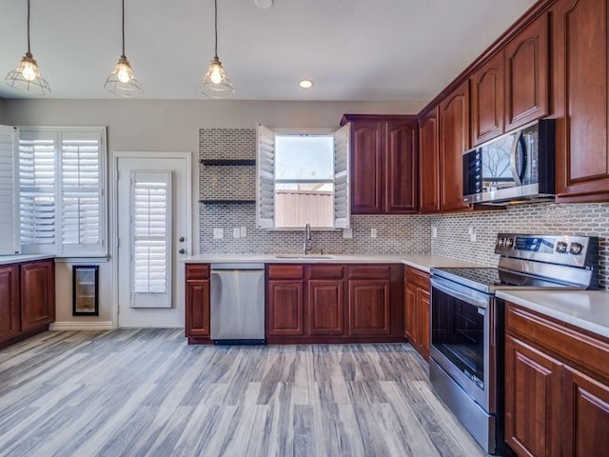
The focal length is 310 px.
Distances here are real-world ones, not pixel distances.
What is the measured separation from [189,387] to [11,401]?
1.18 meters

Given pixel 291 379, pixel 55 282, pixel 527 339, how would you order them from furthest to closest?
pixel 55 282
pixel 291 379
pixel 527 339

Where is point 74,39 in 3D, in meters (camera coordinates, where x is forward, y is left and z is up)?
(2.52, 1.89, 1.55)

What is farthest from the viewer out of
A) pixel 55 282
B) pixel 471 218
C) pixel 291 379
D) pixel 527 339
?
pixel 55 282

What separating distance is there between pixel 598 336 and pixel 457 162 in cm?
177

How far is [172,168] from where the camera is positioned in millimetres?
3684

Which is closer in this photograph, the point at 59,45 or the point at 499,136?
the point at 499,136

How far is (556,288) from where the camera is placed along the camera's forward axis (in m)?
1.64

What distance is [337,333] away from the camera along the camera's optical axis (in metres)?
3.12

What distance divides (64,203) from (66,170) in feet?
1.26

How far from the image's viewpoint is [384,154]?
10.9 feet

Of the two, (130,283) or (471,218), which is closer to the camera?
(471,218)

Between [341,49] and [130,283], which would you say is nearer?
[341,49]

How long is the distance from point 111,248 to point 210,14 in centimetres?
280

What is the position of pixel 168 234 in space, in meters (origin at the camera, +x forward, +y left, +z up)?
(3.64, 1.61, -0.07)

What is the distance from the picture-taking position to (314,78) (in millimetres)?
3150

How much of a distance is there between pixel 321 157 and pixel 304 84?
34.1 inches

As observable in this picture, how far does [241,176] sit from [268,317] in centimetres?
167

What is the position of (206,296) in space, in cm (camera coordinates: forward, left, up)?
(312, 100, -69)

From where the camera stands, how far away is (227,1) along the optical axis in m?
2.07

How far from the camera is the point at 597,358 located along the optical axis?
3.59ft

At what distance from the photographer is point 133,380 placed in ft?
8.02

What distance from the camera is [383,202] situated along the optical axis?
3.35 metres
